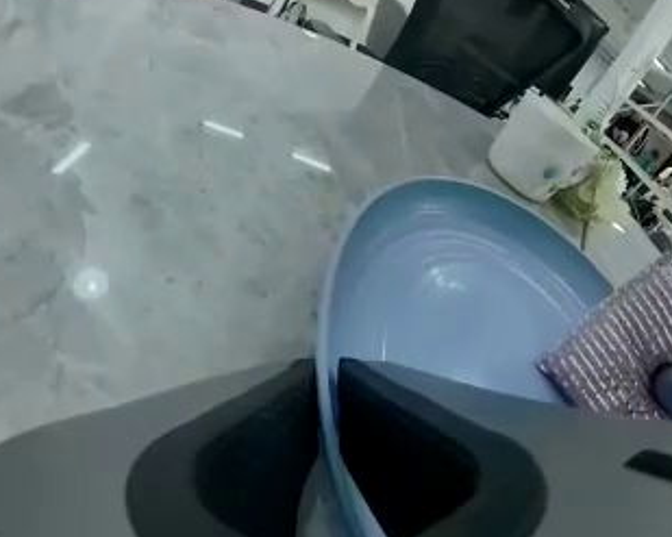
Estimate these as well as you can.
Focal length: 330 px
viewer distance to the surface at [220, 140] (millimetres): 186
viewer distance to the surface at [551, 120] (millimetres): 270
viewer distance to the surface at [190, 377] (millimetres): 110
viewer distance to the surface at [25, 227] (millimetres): 104
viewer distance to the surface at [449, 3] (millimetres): 513
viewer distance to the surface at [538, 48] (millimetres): 618
